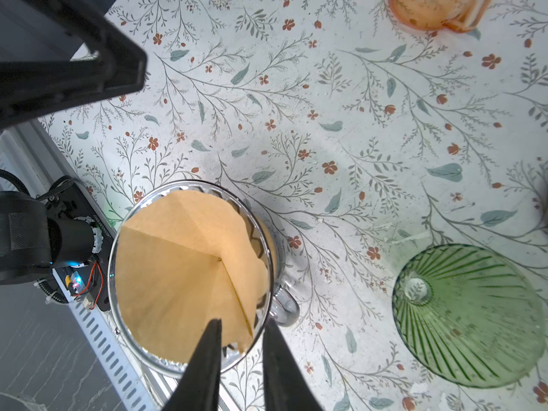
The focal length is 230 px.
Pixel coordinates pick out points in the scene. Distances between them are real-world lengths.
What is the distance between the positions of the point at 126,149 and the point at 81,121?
0.110 m

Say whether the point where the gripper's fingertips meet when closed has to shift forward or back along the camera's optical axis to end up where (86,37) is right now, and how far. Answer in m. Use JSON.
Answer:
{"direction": "back", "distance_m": 0.026}

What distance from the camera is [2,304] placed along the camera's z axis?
1.075 ft

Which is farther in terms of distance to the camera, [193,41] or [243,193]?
[193,41]

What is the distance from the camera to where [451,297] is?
0.885ft

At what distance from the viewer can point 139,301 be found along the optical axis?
143 mm

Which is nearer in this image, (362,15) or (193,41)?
(362,15)

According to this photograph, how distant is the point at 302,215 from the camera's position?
0.293 meters

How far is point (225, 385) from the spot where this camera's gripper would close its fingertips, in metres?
0.250

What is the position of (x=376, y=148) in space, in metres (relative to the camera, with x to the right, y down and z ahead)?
(0.119, -0.064, 0.291)

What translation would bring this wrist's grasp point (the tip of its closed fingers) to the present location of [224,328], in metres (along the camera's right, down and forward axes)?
(-0.013, 0.014, 0.030)

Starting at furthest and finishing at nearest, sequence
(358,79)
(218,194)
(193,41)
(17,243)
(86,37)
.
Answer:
1. (193,41)
2. (358,79)
3. (17,243)
4. (218,194)
5. (86,37)

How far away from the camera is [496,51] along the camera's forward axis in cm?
28.8

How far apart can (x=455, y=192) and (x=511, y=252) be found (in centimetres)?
7.3

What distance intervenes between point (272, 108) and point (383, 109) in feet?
0.442

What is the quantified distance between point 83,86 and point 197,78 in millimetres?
291

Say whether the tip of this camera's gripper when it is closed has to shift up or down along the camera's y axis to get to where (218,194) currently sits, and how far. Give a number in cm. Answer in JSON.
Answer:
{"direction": "up", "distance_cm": 5.5}

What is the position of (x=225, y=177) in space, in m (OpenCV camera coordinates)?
(-0.068, -0.035, 0.308)

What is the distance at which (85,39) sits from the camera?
69 millimetres

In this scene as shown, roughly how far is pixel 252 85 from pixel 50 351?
0.476 meters

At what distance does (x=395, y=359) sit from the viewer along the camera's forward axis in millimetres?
269

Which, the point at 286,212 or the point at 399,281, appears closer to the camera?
the point at 399,281

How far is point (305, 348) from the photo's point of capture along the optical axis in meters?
0.278

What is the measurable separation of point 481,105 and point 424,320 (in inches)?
8.92

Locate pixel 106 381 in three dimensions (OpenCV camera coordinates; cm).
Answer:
(-23.3, 23.0, 29.5)

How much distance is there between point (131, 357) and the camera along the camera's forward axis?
296 mm

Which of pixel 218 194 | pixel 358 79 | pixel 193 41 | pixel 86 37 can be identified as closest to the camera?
pixel 86 37
